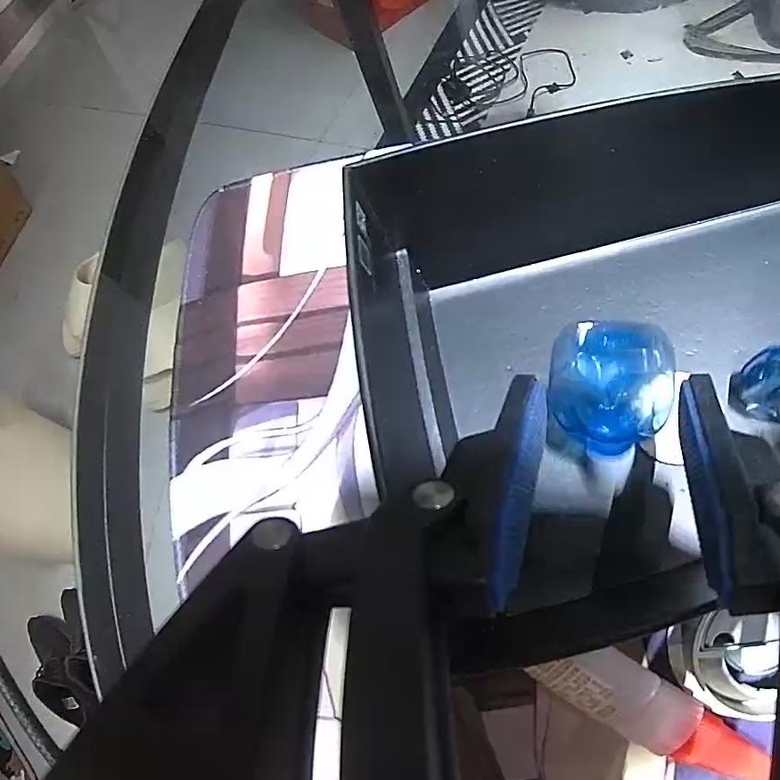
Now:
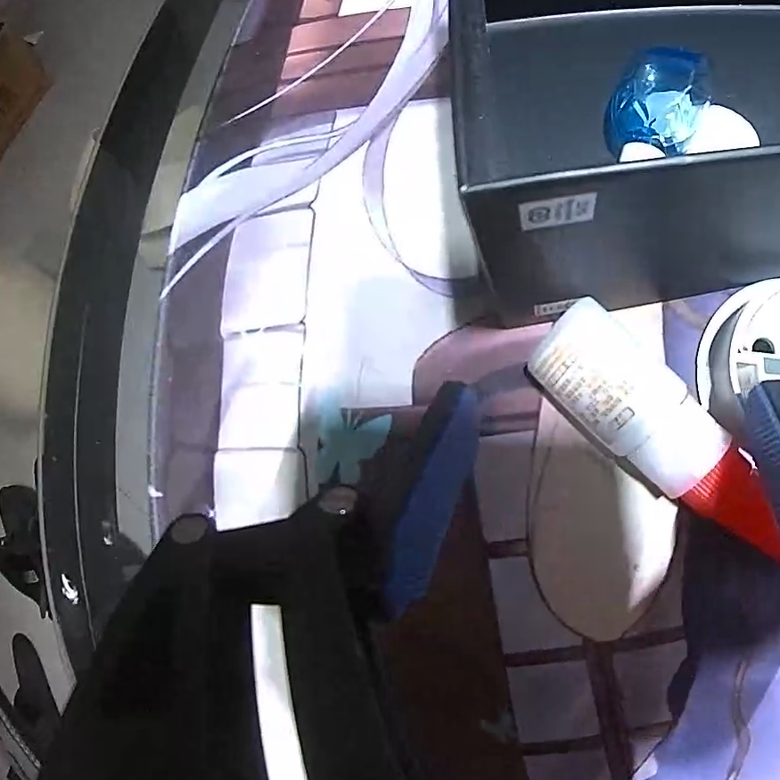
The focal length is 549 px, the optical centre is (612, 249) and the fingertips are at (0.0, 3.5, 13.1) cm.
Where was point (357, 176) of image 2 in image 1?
[333, 477]
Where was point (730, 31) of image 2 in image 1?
[688, 261]
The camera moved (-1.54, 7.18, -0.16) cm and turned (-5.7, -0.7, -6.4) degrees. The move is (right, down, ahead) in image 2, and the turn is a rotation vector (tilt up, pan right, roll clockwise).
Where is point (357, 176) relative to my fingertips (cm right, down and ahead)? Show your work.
In image 1: (333, 477)
Lens distortion: too large to triangulate
Estimated depth ≈ 16.0 cm
Right of the camera ≈ -8.1 cm
Down from the camera ≈ -2.3 cm
From the fingertips = (right, down, depth) − fingertips = (-8.1, -2.3, 16.0) − (0.0, 3.5, 13.1) = (-8.1, -5.8, 2.9) cm
Between the fingers? no
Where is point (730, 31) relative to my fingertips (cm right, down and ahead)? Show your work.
In image 1: (688, 261)
Lens distortion: too large to triangulate
Estimated depth ≈ 19.6 cm
Right of the camera ≈ 4.5 cm
Down from the camera ≈ -8.4 cm
From the fingertips = (right, down, depth) − fingertips = (4.5, -8.4, 19.6) − (0.0, 3.5, 13.1) = (4.5, -11.9, 6.5) cm
Between the fingers? no
